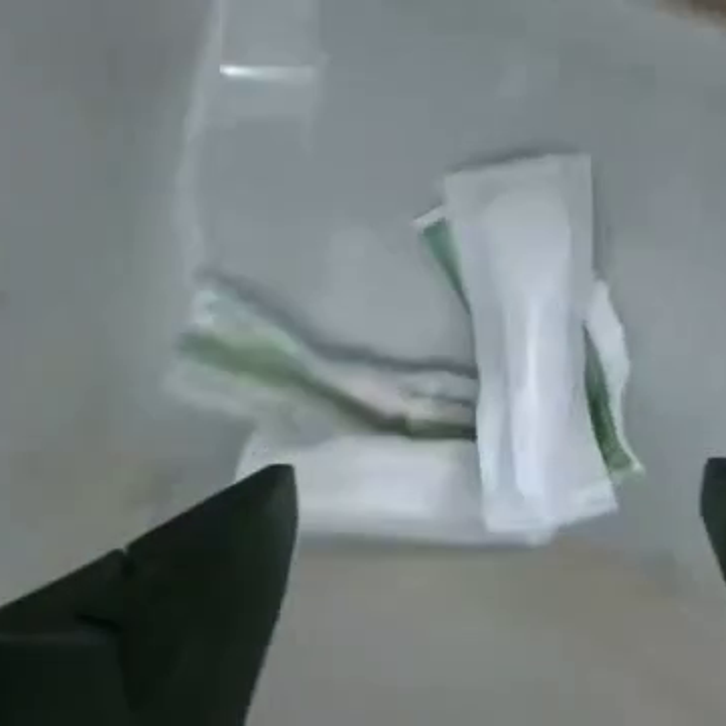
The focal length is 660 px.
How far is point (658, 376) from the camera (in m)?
0.17
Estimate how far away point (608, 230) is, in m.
0.15
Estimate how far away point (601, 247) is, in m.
0.15
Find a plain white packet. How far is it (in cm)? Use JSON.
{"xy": [517, 202], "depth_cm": 14.4}
